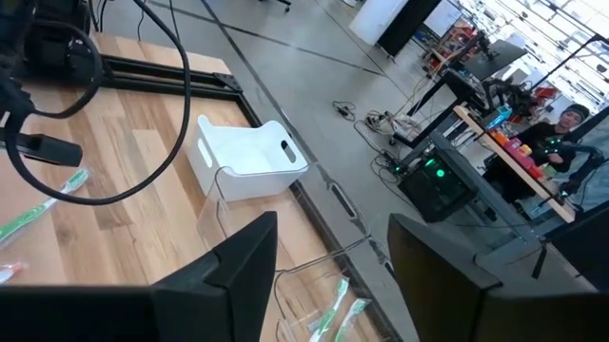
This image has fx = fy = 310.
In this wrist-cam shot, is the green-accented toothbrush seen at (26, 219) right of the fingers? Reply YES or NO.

NO

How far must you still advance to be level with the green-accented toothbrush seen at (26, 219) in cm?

21.5 cm

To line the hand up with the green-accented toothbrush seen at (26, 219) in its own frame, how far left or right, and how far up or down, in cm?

33.2 cm to the left; 12.1 cm down

